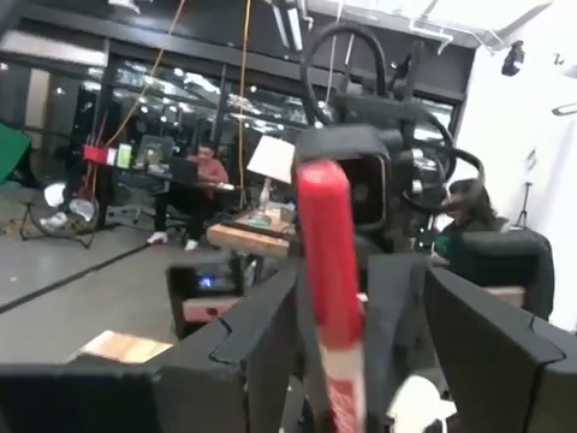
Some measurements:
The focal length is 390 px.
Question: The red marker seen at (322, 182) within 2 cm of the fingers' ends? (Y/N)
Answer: N

